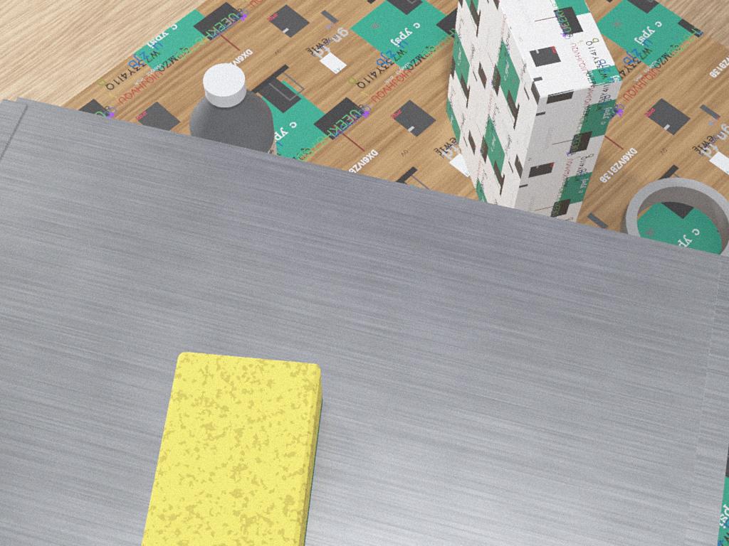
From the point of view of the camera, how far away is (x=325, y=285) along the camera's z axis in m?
0.533

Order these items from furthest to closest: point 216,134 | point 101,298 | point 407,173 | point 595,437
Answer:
point 407,173 → point 216,134 → point 101,298 → point 595,437

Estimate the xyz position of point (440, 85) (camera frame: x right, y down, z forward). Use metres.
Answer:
(0.069, -0.170, 1.008)

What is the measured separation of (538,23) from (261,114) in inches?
8.48

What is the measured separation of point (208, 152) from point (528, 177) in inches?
12.43

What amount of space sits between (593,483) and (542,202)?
1.299 ft

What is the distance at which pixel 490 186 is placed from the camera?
2.962ft

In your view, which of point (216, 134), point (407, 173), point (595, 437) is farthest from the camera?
point (407, 173)

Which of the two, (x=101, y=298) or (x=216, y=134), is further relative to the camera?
(x=216, y=134)

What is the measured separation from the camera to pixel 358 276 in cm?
53.5

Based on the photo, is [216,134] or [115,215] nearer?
[115,215]

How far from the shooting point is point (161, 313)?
1.724 ft

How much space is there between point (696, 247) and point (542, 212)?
0.505 feet

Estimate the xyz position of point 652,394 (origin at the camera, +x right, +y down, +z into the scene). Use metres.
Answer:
(0.131, 0.056, 0.507)

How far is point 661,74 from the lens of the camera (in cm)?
101.6

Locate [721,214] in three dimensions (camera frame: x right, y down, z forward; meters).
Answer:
(0.296, -0.049, 0.922)

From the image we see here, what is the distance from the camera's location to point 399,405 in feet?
1.652

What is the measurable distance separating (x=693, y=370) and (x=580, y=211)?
444 mm

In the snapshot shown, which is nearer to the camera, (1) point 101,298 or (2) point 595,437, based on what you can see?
(2) point 595,437

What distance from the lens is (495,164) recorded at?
0.873 m

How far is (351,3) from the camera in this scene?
1.054m

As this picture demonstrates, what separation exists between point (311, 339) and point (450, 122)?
1.654 feet

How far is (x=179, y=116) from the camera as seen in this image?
38.97 inches
